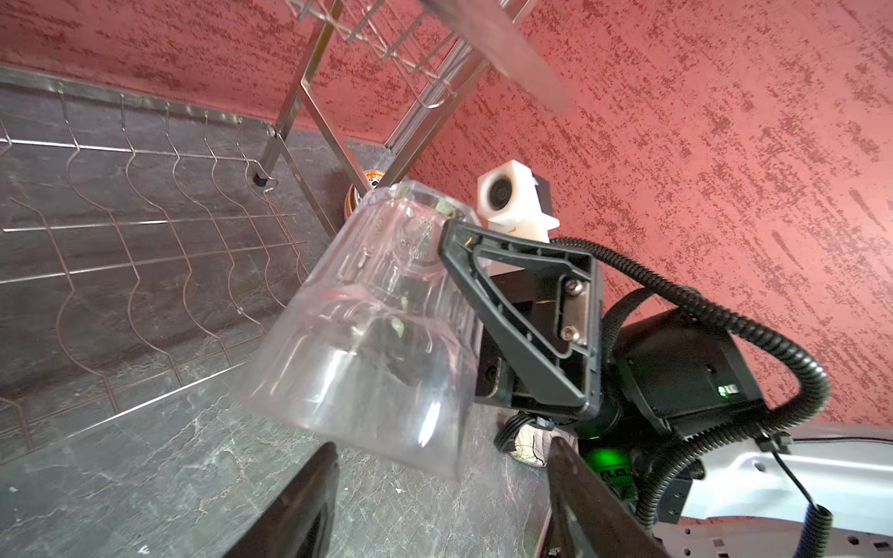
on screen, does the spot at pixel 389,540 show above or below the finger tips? Below.
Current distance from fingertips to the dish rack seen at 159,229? 37.3 centimetres.
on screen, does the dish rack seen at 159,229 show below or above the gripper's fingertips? Above.
